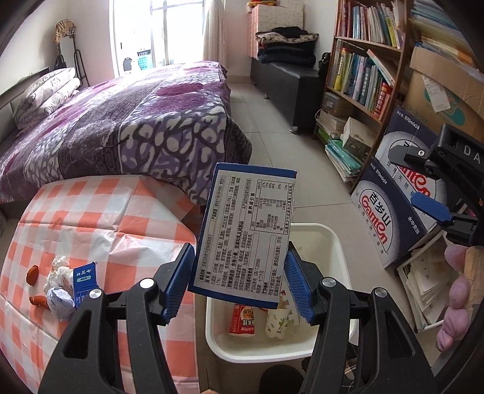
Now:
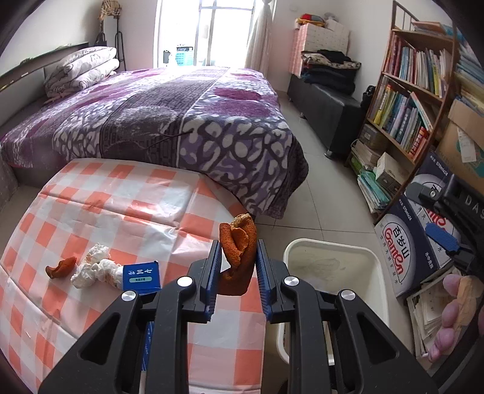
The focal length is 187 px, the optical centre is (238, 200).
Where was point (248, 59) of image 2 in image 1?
[205, 50]
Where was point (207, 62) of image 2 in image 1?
[167, 62]
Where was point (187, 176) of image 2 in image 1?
[129, 180]
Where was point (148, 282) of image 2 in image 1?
[88, 280]
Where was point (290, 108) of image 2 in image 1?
[255, 92]
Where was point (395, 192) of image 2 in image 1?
[366, 156]
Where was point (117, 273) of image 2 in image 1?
[70, 276]
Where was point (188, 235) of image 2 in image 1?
[125, 235]
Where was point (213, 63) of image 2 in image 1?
[172, 62]
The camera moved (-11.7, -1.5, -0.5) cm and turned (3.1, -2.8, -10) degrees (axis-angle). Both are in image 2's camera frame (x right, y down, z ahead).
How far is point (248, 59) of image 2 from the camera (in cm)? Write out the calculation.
In image 1: (205, 50)
Lens distortion: too large to triangulate
Depth by eye ~ 171.8 cm
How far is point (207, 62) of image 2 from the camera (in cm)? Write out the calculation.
In image 1: (167, 62)
Lens distortion: too large to triangulate
Depth by eye ~ 190.4 cm
